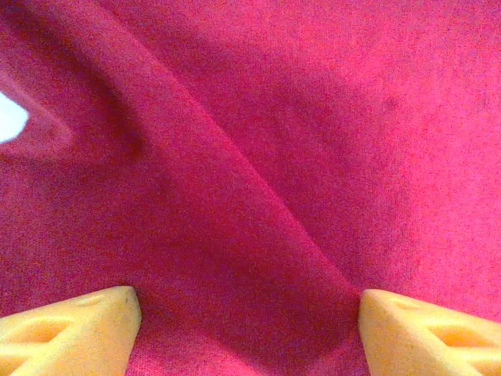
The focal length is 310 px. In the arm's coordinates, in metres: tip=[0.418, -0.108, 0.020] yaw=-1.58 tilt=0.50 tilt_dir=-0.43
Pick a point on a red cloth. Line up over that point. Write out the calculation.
Red cloth: at (251, 162)
Going straight down, the gripper lands at: (245, 299)
Offset right in the picture ≈ 0.002 m
Offset up in the picture ≈ 0.043 m
Picture right, in the arm's axes = (cos(yaw), sin(yaw)) = (cos(-1.58), sin(-1.58)) = (-0.009, -1.000)
Picture up, in the arm's axes = (-sin(yaw), cos(yaw)) = (1.000, -0.009)
Move = offset right × picture right + offset up × picture up = 0.002 × (-0.009, -1.000) + 0.043 × (1.000, -0.009) = (0.043, -0.002) m
Goal = tip + move = (0.418, -0.108) + (0.043, -0.002) = (0.461, -0.110) m
Length of the move = √(0.043² + (-0.002)²) = 0.043 m
Already lined up (within 0.02 m)? 0.043 ≥ 0.02, so no
